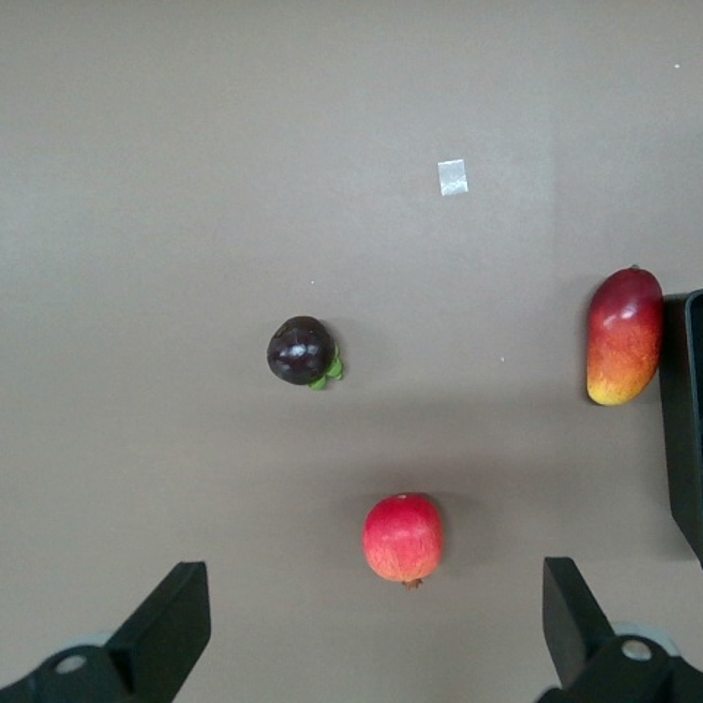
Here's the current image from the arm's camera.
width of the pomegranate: 2.8 inches
